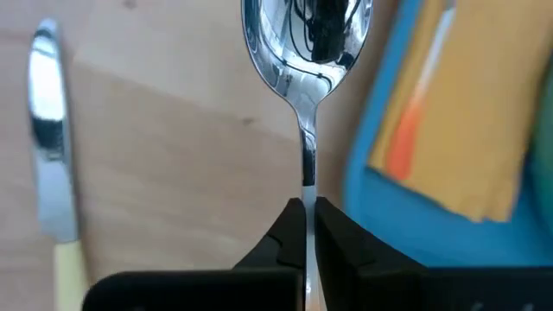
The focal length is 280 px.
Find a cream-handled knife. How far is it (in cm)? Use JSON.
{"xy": [50, 130], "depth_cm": 13.9}
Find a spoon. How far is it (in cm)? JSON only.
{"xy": [304, 34], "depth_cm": 9.2}
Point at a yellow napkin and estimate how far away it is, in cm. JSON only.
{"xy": [477, 115], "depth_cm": 20.9}
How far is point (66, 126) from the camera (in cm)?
14.0
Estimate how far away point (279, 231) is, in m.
0.077
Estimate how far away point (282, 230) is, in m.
0.077
